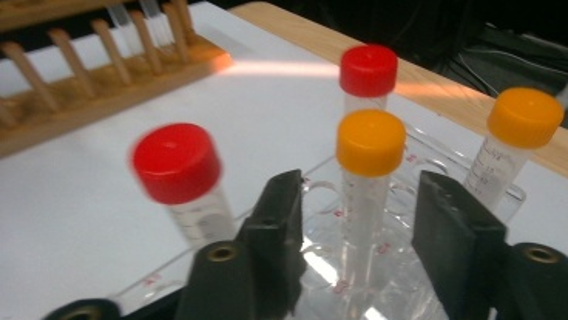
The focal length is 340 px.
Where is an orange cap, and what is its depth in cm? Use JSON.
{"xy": [525, 116], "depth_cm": 10.5}
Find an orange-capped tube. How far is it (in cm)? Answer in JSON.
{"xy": [371, 136], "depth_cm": 9.7}
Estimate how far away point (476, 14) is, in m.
1.464
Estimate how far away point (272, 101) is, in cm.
32.1
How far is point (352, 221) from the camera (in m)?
0.123
